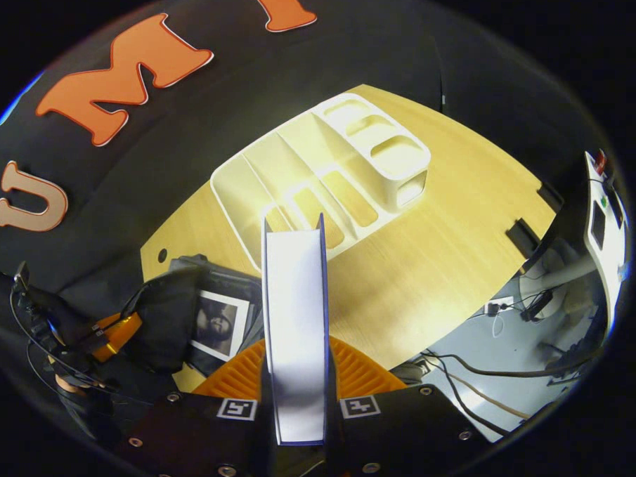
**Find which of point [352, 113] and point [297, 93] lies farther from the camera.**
point [297, 93]

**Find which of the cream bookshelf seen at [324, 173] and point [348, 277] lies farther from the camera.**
the cream bookshelf seen at [324, 173]

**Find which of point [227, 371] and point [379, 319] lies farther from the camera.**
point [379, 319]

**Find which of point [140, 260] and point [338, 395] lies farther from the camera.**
point [140, 260]

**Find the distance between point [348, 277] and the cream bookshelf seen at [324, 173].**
27.8 cm

